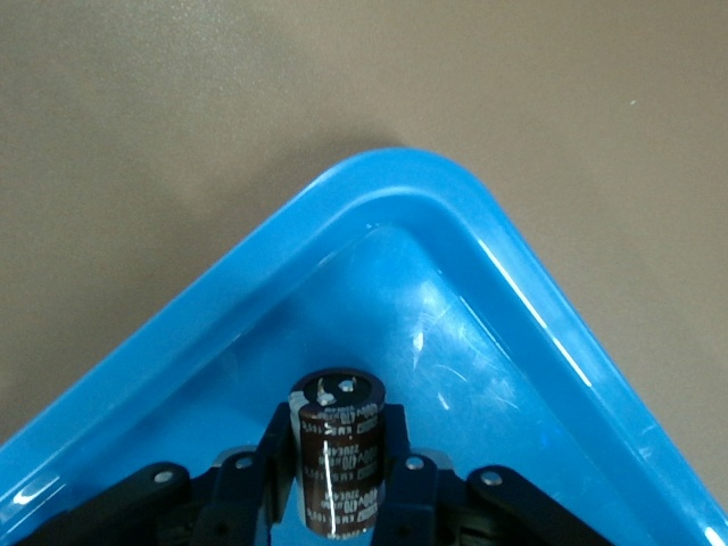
Query: From the camera's point of view, is the electrolytic capacitor at [338, 461] more than 25 cm away? (yes/no)
Result: No.
Query: How far into the scene is point [296, 296], counting from the camera? Roughly is fine.
Result: 16 cm.
Query: Find the distance between point [135, 109] and the camera. Roughly is fine.
Result: 15 cm.
Query: What is the distance between point [463, 104] and the electrolytic capacitor at [338, 461], measured point to point? Roughly is fine.
Result: 13 cm.
Query: what depth is point [692, 146] at
Roughly is fine.
Result: 17 cm.
Query: Which is further into the scene, point [463, 104] or point [509, 513]?
Result: Point [463, 104].
Query: How far would I have to move to get from point [499, 98] to point [296, 296] in a straight line? Roughly is fine.
Result: 10 cm.
